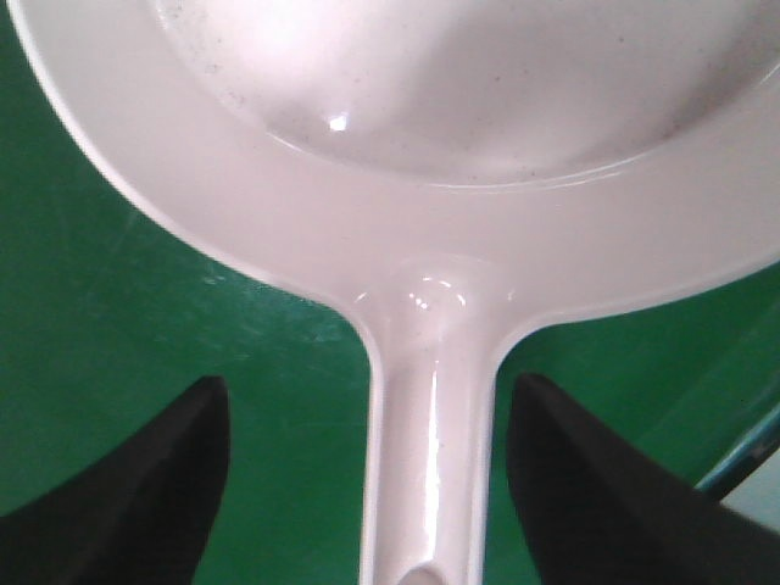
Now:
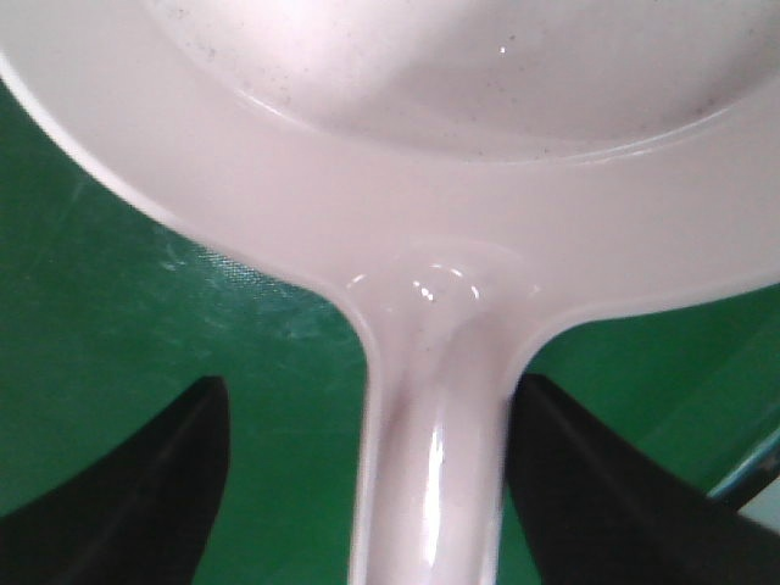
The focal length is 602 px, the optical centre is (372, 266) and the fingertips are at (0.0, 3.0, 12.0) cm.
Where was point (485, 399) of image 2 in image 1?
[470, 388]
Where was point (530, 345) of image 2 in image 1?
[506, 344]
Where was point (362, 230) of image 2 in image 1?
[369, 249]
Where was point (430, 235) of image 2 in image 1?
[427, 252]
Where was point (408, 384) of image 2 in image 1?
[406, 376]
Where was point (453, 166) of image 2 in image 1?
[452, 188]
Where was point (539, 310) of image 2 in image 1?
[515, 314]
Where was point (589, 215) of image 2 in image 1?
[566, 230]
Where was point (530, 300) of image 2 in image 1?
[509, 306]
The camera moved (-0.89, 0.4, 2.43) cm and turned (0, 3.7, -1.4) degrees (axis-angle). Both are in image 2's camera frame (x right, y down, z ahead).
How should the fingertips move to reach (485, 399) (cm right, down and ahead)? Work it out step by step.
Match in image 1: (470, 388)
Lens distortion: small
Without the rotation = (470, 388) rotated by (0, -3.7, 1.4) degrees = (427, 389)
Disparity in x = 427 - 485 = -58 px
Pixels from centre = 427 - 372 = 55 px
Depth = (focal length * move right - pixels from centre * move ahead) / disparity = (602 * (-0.89) - 55 * 2.43) / (-58) = (-535.78 - 133.65) / (-58) = -669.43 / (-58) = 11.5 cm
Right of the camera = (x - centre x) * depth / focal length = (485 - 372) * 11.5 / 602 = 2.2 cm
Down from the camera = (y - centre y) * depth / focal length = (399 - 266) * 11.5 / 602 = 2.5 cm
Offset = (right, down, depth) - fingertips = (2.2, 2.5, 11.5) - (0.0, 3.0, 12.0) = (2.2, -0.5, -0.5) cm
Would closing now pinch that exact spot? maybe
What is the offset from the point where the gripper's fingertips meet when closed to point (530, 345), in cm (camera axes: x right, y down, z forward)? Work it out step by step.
Match in image 1: (506, 344)
Lens distortion: small
Without the rotation = (506, 344) rotated by (0, -3.7, 1.4) degrees = (464, 346)
Disparity in x = 464 - 530 = -66 px
Pixels from centre = 464 - 372 = 92 px
Depth = (focal length * move right - pixels from centre * move ahead) / disparity = (602 * (-0.89) - 92 * 2.43) / (-66) = (-535.78 - 223.56) / (-66) = -759.34 / (-66) = 11.5 cm
Right of the camera = (x - centre x) * depth / focal length = (530 - 372) * 11.5 / 602 = 3.0 cm
Down from the camera = (y - centre y) * depth / focal length = (345 - 266) * 11.5 / 602 = 1.5 cm
Offset = (right, down, depth) - fingertips = (3.0, 1.5, 11.5) - (0.0, 3.0, 12.0) = (3.0, -1.5, -0.5) cm
Would closing now pinch that exact spot? maybe
